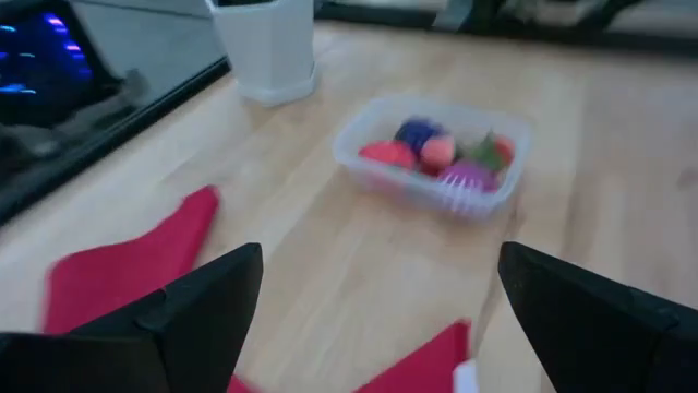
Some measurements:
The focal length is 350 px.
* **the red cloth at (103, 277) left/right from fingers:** 23.4 cm to the left
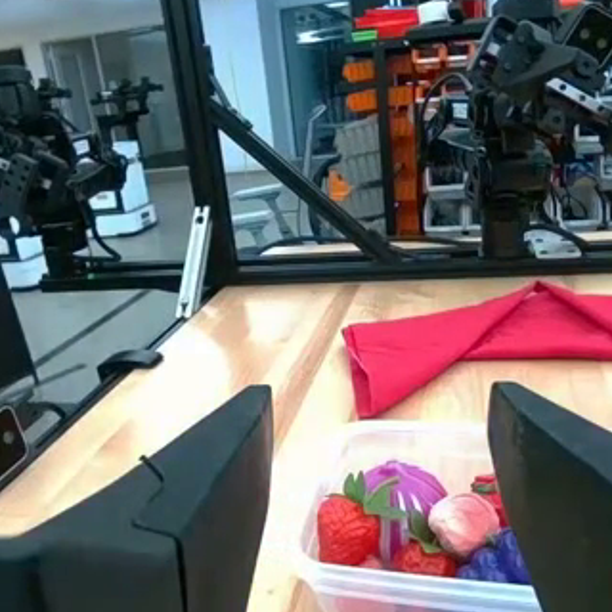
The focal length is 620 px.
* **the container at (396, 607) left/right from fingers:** 2.2 cm to the right
